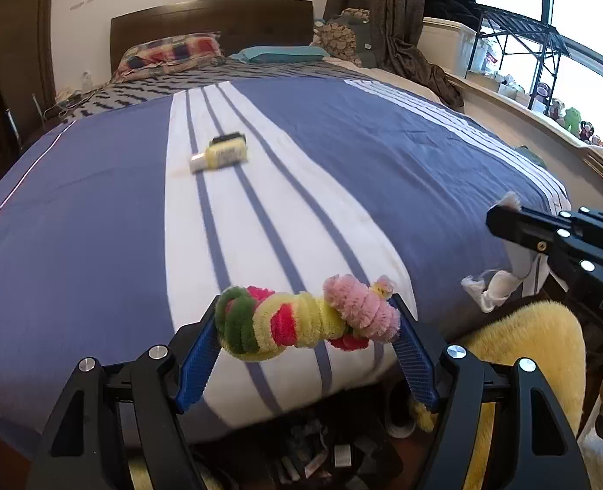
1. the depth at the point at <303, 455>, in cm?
44.8cm
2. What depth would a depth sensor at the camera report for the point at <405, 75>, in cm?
116.4cm
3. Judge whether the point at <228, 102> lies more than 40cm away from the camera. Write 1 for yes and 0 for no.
1
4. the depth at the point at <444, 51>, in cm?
100.0cm
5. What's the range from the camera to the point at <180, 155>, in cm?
36.5cm
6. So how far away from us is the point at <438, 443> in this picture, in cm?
4.1cm
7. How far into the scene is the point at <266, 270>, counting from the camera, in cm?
21.4cm
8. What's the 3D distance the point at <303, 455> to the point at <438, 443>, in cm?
58.2cm
